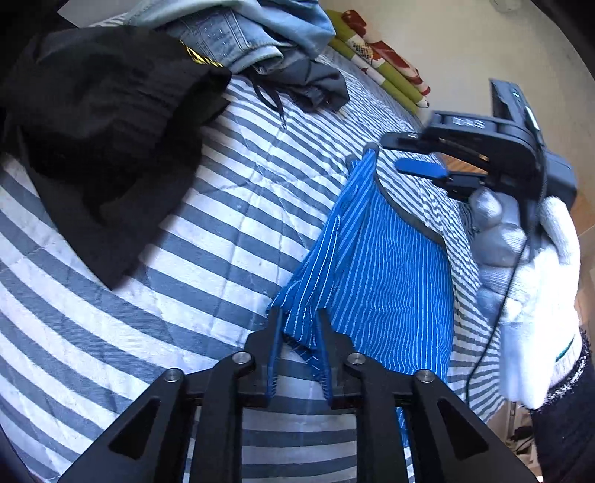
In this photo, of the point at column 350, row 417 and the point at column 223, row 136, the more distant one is the point at column 223, row 136.
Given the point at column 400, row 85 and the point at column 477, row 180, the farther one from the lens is the point at column 400, row 85.
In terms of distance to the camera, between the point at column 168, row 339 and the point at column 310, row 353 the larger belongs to the point at column 310, row 353.
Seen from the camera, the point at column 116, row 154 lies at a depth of 7.1 cm.
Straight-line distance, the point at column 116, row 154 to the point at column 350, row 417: 20.1 cm.
